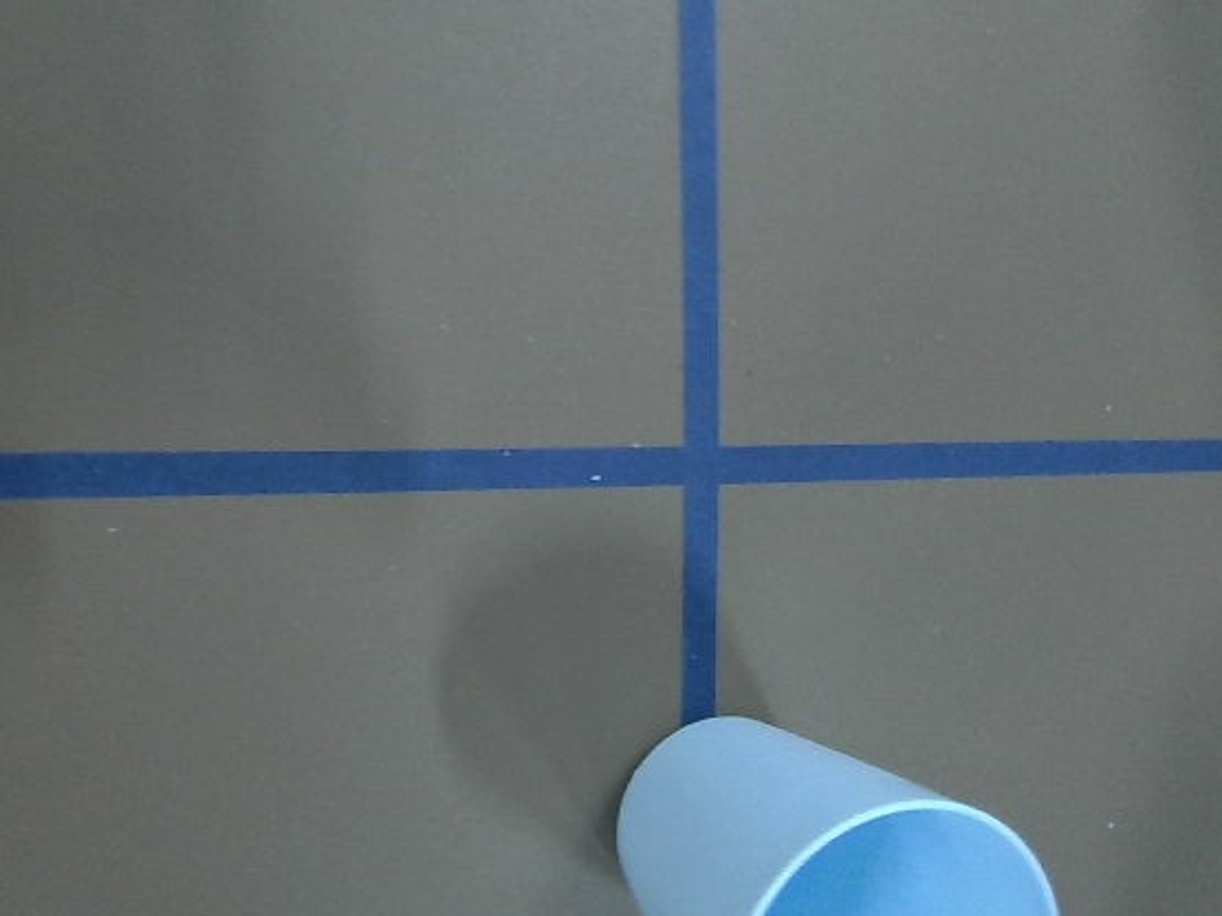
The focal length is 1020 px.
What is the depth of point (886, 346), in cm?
27.4
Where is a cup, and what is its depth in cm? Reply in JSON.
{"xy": [787, 864], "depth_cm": 19.0}
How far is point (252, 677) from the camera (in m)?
0.236
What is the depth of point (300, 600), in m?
0.237
